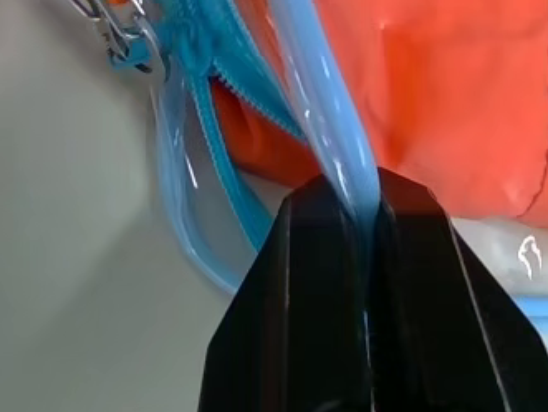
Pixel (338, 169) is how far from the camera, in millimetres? Looks like 81 mm.
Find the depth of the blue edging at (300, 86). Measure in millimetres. Close to 84 mm.
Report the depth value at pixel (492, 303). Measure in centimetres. About 6.7 cm from the camera.
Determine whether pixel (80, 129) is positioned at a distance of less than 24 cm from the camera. yes
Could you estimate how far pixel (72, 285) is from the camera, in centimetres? Around 12.1 cm.
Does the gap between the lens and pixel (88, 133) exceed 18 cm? no
